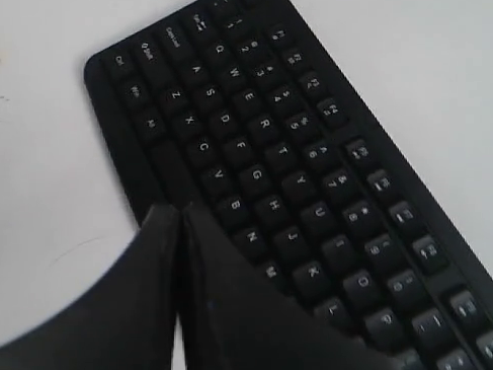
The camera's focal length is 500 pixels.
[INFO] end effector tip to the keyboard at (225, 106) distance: 7.3 inches.
